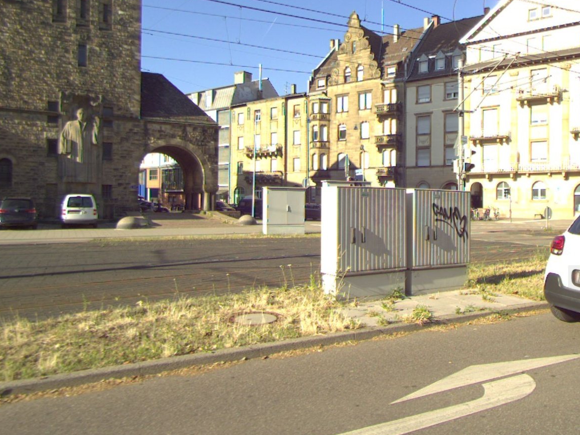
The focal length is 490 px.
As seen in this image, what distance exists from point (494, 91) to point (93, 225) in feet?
131

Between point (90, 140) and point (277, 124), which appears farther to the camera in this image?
point (277, 124)

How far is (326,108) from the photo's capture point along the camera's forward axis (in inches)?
2491

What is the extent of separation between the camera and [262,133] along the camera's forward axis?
233 feet

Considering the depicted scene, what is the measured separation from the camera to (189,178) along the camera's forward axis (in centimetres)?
4238

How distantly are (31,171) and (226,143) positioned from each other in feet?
148

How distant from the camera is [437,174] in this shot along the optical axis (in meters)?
53.2

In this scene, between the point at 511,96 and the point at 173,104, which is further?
the point at 511,96

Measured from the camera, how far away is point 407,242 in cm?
665

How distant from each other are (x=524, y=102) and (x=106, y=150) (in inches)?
1515

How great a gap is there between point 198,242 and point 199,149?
22269 mm

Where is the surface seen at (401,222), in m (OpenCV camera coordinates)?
(1.54, 0.07, 6.65)

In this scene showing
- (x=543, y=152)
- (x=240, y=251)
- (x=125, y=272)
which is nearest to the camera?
(x=125, y=272)

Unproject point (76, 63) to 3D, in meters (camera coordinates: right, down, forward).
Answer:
(-13.62, -9.58, 33.35)

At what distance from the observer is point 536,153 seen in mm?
46110

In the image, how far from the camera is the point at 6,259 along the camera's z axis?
11.0 metres

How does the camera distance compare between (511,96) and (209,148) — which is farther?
(511,96)

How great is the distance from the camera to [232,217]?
3327 centimetres

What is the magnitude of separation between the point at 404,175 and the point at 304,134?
53.1 feet

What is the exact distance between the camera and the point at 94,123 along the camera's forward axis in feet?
110

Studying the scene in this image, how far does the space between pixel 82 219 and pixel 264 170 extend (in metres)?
43.3

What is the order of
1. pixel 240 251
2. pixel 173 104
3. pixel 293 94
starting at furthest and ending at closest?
1. pixel 293 94
2. pixel 173 104
3. pixel 240 251

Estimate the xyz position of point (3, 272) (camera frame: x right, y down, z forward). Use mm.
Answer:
(-4926, 908, 9349)
